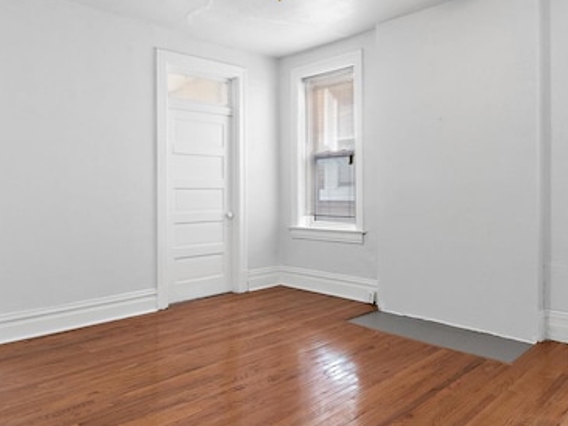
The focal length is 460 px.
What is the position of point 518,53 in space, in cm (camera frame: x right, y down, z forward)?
(183, -124, 328)

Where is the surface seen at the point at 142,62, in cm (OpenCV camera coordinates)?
(-132, -147, 476)

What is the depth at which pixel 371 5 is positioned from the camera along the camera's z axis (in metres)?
3.97

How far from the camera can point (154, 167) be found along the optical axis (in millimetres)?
4882

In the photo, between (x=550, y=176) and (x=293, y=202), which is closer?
(x=550, y=176)

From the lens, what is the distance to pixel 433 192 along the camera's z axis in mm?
3970

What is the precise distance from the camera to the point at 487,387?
102 inches

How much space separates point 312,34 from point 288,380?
11.5 feet

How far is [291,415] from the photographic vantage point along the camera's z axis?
248cm

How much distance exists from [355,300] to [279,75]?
2.94m

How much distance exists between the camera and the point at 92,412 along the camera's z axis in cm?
272

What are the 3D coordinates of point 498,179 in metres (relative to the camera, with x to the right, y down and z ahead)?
(1.73, -0.27, 3.45)

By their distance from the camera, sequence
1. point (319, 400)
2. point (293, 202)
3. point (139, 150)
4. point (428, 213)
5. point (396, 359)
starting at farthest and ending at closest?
point (293, 202) > point (139, 150) > point (428, 213) > point (396, 359) > point (319, 400)

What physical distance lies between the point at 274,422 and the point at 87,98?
11.1ft

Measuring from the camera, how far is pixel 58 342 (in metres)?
4.03

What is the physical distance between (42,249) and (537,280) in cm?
402

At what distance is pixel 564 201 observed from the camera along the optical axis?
3188 millimetres

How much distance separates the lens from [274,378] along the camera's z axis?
2988 millimetres

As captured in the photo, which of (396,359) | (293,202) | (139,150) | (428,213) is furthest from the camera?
(293,202)

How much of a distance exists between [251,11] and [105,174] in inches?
79.3

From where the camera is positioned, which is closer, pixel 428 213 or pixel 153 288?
pixel 428 213

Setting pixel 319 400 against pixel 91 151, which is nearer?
pixel 319 400

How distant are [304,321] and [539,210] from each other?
2246 millimetres
